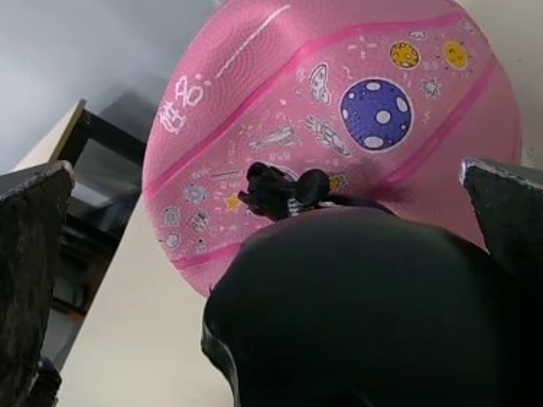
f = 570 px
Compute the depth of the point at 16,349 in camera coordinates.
~74 millimetres
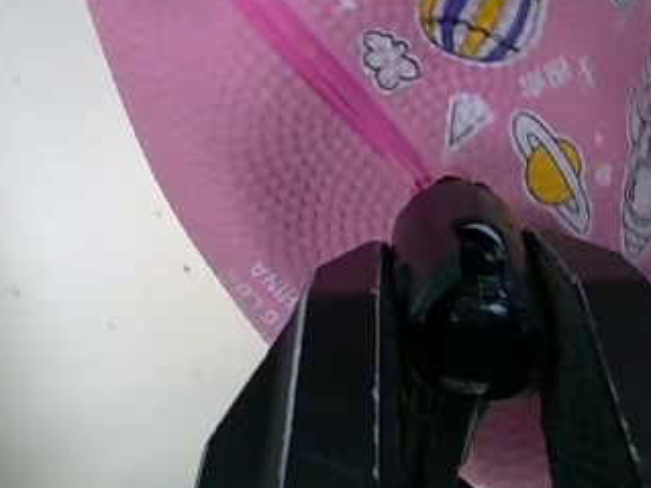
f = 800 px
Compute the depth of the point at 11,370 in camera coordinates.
~198 millimetres
